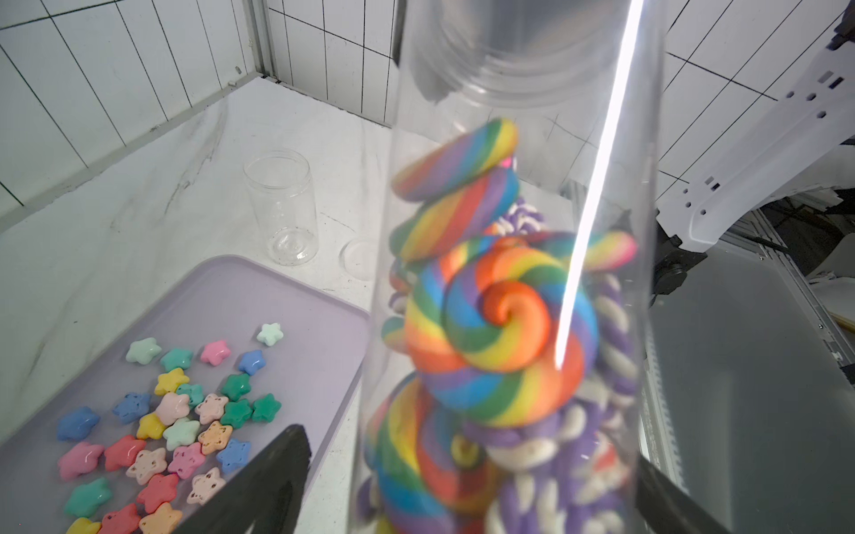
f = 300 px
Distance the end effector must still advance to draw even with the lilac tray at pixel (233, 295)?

about 0.221 m

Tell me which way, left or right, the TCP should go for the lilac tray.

left

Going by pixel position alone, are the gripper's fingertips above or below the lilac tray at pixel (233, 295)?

below

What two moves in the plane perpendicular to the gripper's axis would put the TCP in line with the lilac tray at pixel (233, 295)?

0.232 m to the left / 0.087 m down

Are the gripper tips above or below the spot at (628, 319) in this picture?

below

